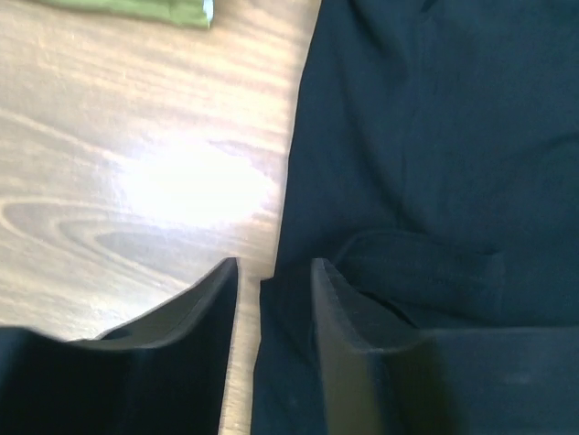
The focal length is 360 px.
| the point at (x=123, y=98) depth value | 0.217m. |
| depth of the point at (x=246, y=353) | 0.220m. |
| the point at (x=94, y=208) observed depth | 0.216m. |
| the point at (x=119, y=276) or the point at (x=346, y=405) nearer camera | The point at (x=346, y=405). |
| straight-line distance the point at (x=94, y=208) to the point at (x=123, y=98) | 0.069m. |
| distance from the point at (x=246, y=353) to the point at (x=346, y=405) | 0.167m. |
